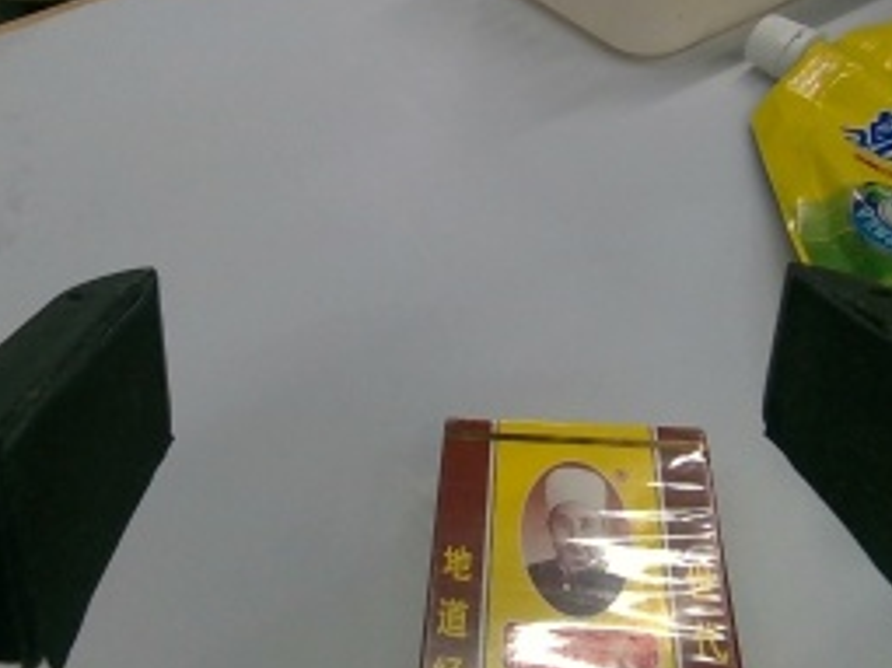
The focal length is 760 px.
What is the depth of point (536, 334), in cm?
22.4
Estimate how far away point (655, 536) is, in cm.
15.5
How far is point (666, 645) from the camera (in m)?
0.140
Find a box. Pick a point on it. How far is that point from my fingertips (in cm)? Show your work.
Where the fingertips would meet: pixel (454, 312), depth ~ 11.4 cm
Box: pixel (575, 564), depth ~ 15.3 cm
Forward = object depth - fingertip depth = 15.3 - 11.4 = 3.9 cm
Right of the fingertips ~ 2.8 cm
Down from the fingertips ~ 5.4 cm
Total distance = sqrt(forward**2 + right**2 + down**2) = sqrt(3.9**2 + 2.8**2 + 5.4**2) = 7.2 cm
